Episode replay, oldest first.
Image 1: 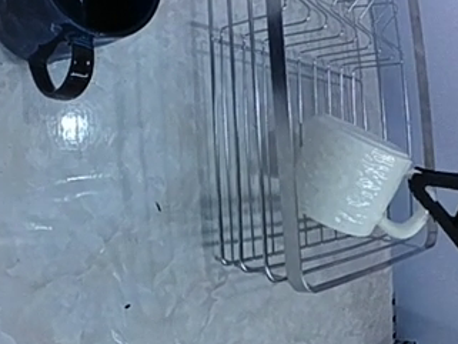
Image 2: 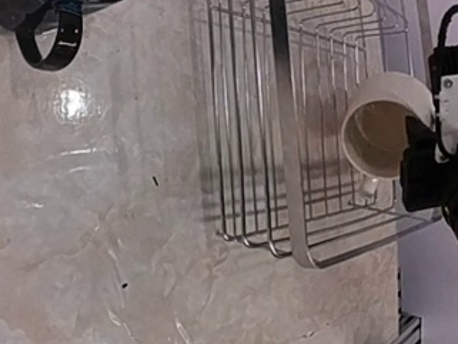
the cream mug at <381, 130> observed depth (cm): 49.3
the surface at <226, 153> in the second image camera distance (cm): 44.7
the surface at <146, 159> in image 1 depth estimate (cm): 39.8
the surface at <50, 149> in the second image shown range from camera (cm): 32.1
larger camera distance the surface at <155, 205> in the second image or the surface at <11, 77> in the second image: surface at <155, 205> in the second image
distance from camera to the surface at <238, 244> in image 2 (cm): 45.5
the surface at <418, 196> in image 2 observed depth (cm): 42.1
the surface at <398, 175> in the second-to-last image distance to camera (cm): 41.8
